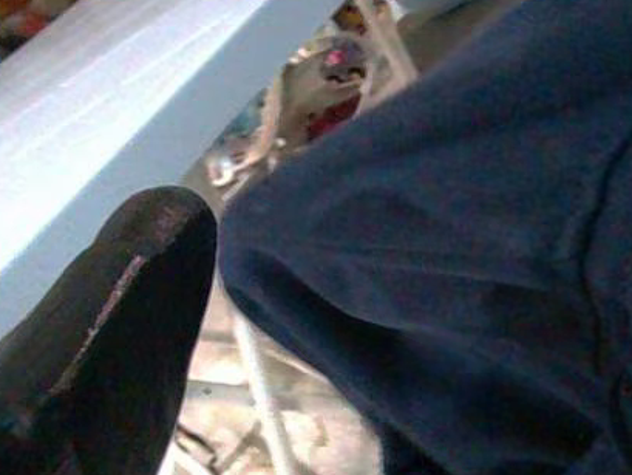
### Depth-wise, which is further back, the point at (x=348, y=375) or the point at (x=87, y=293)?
the point at (x=348, y=375)

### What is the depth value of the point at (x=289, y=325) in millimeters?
134 mm

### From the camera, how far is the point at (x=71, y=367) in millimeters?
64 mm

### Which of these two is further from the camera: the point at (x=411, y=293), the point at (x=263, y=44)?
the point at (x=263, y=44)

